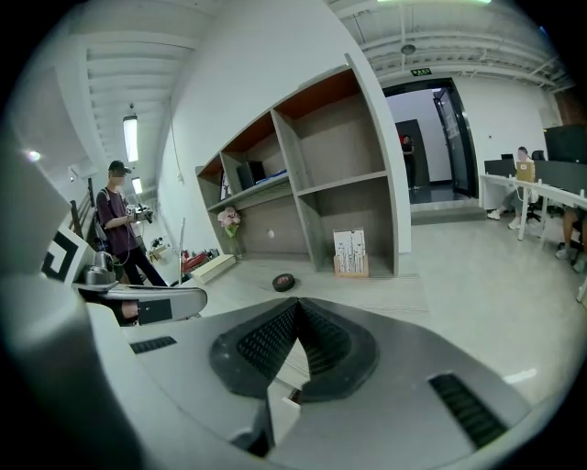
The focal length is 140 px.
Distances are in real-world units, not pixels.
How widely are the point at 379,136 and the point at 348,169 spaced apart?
0.551 feet

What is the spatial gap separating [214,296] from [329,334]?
559 mm

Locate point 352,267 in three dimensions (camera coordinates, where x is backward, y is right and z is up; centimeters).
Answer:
(-39.6, 17.2, -11.0)

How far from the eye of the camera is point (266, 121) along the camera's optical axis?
1.295ft

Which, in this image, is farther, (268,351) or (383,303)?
(383,303)

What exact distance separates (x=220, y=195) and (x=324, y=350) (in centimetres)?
84.8

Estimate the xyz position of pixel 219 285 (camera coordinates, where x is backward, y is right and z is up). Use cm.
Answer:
(-53.6, -33.3, -23.8)

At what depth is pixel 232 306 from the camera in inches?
15.52

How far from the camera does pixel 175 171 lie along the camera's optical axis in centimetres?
142.0

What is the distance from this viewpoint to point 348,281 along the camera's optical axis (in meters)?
0.38

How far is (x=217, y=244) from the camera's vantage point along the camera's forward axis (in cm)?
127.3

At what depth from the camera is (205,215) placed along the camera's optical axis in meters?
1.19

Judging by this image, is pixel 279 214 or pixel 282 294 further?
pixel 279 214

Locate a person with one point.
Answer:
(118, 229)

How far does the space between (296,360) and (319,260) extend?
1.075 feet

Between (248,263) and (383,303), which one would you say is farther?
(248,263)

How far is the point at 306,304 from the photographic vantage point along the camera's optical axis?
95 mm

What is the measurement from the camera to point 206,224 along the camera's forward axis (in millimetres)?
1261
